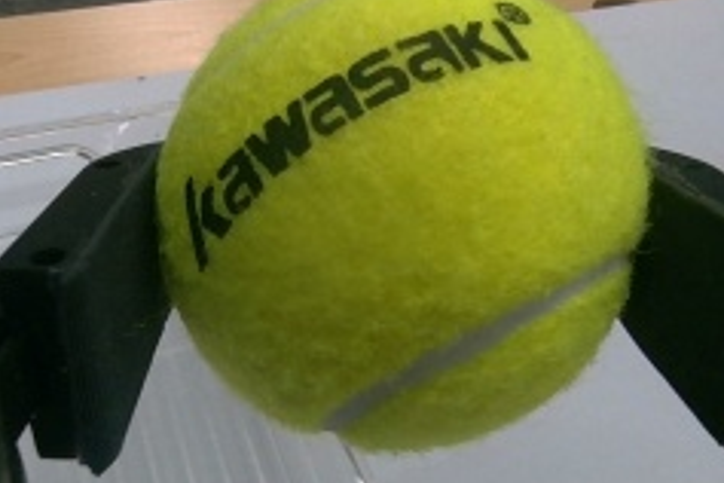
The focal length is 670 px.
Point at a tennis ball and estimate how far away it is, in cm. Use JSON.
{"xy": [404, 178], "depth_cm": 6.0}
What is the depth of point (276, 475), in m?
0.21
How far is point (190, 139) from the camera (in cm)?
7.2
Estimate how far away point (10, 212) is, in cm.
26.5
